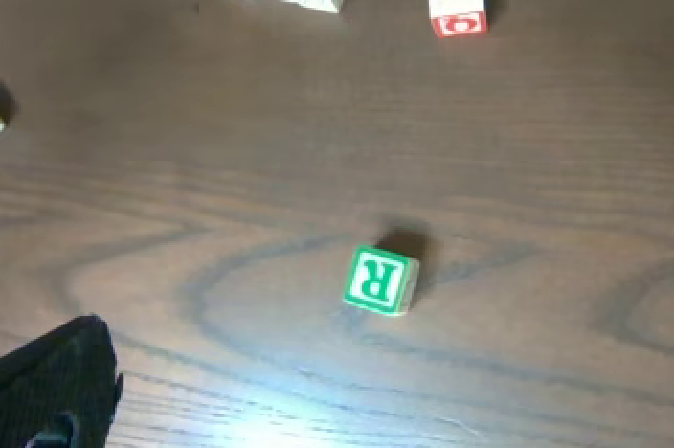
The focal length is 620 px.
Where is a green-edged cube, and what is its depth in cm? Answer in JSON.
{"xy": [381, 282], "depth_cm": 31.2}
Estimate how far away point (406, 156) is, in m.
0.358
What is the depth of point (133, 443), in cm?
34.8
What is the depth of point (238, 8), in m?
0.406
